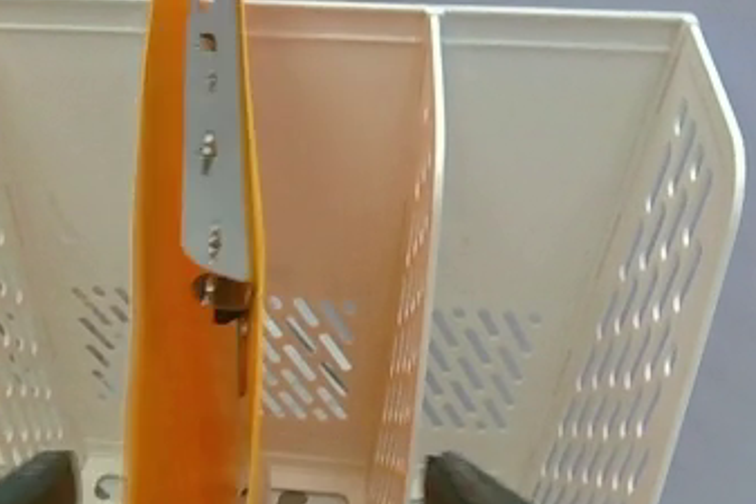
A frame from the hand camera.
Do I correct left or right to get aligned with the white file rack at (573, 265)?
right
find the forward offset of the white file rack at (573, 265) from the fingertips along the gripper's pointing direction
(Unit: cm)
17.1
